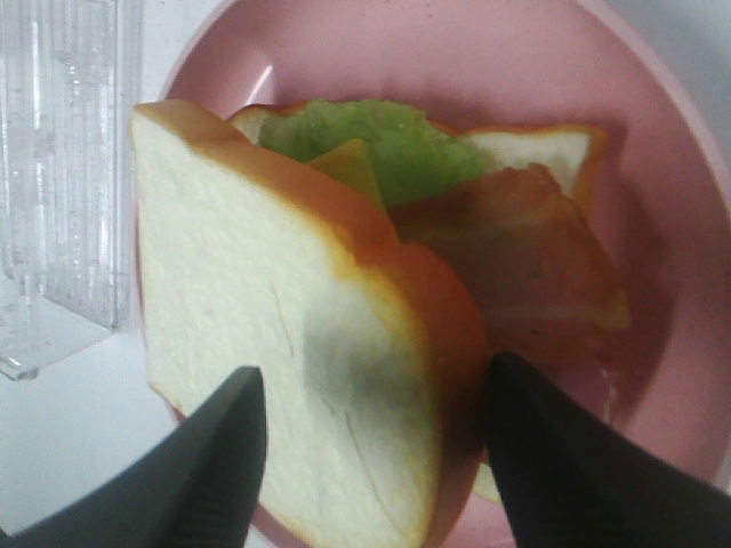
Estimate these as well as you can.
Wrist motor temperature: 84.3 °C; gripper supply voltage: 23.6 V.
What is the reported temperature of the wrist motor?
84.3 °C
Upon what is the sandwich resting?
The sandwich is resting on a plate.
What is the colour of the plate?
The plate is pink.
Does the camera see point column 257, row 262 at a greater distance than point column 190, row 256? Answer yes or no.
No.
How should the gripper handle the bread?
Gently, with minimal squeezing force.
